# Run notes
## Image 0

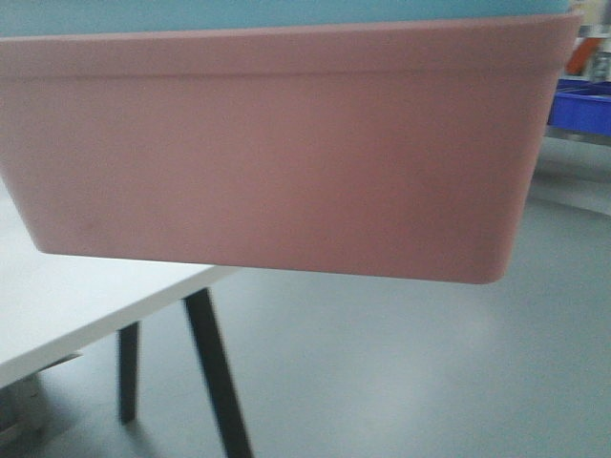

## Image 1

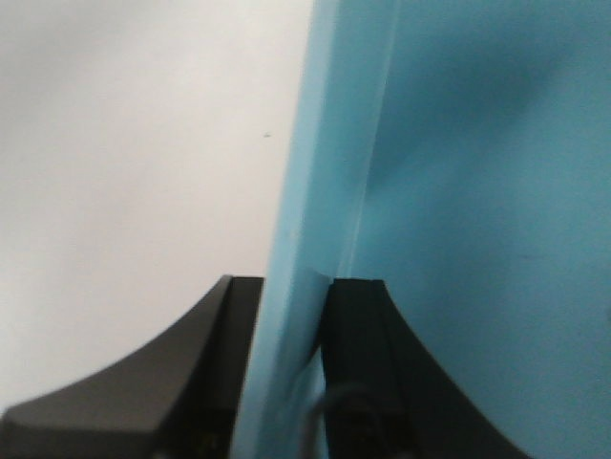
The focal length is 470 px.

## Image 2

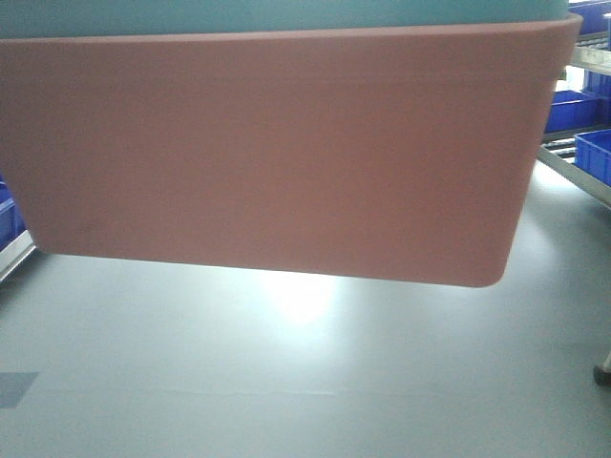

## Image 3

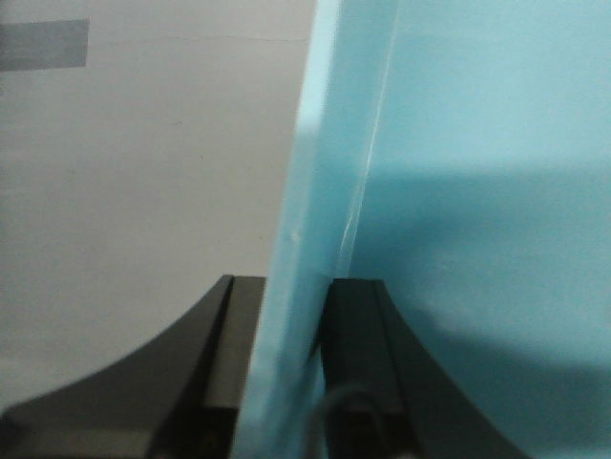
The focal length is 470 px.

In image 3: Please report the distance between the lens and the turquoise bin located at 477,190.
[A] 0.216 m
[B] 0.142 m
[B] 0.142 m
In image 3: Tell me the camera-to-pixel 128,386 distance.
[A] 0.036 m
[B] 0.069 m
[B] 0.069 m
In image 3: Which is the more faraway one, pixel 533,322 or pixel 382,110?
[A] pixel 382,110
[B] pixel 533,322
[A] pixel 382,110
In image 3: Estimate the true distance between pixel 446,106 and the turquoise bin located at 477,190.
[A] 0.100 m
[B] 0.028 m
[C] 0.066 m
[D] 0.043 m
[B] 0.028 m
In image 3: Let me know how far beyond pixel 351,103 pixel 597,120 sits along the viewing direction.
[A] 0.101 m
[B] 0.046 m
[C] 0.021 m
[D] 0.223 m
[C] 0.021 m
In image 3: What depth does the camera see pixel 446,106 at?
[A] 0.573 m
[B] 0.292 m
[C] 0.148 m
[C] 0.148 m
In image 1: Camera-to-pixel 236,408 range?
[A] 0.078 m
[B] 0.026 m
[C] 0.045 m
[A] 0.078 m
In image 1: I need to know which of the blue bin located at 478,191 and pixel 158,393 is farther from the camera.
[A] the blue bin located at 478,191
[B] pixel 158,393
[A] the blue bin located at 478,191
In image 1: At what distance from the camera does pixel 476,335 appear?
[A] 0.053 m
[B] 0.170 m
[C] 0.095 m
[B] 0.170 m
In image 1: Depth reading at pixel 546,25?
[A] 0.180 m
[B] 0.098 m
[A] 0.180 m
